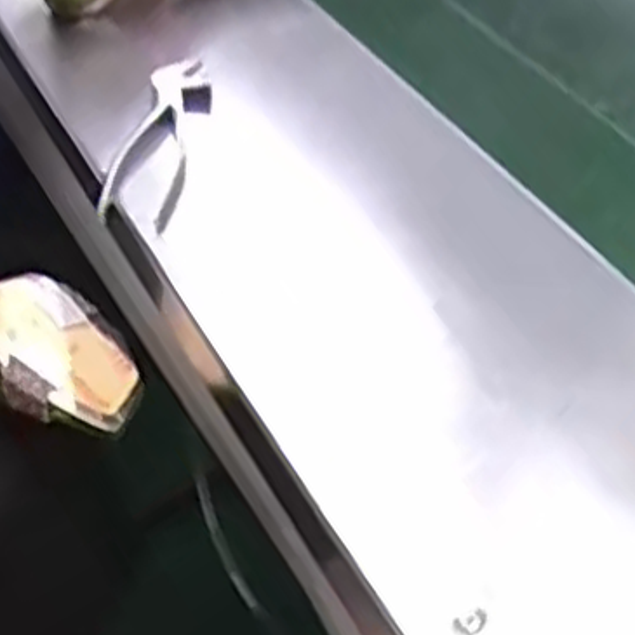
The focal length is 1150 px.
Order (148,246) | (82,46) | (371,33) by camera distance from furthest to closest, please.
(371,33) → (82,46) → (148,246)

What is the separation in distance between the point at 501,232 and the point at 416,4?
331 mm

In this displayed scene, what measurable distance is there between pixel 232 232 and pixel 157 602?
633mm

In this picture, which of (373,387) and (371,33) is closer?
(373,387)

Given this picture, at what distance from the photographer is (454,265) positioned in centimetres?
73.2

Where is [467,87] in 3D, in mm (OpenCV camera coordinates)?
(130, -200, 1009)

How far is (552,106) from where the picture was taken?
101.0 centimetres

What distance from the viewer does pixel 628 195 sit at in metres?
1.070

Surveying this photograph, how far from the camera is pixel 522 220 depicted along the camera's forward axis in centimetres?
70.7

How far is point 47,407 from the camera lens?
71.3 centimetres

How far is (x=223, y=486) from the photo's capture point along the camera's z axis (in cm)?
118.8

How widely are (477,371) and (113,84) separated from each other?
1.258 feet

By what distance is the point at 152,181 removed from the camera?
713mm

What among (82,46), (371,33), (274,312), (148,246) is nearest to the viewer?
(148,246)

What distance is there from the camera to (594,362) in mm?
676

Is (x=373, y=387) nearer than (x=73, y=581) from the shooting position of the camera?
Yes

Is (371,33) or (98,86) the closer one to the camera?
(98,86)

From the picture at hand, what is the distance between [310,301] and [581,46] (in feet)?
1.479

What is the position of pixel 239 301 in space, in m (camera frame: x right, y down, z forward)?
(-0.048, -0.010, 0.704)

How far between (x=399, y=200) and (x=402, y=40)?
0.262m

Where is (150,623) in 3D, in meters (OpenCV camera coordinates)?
(-0.180, 0.330, 1.239)

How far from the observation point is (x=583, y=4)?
1.095 meters

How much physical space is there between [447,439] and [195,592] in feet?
2.056
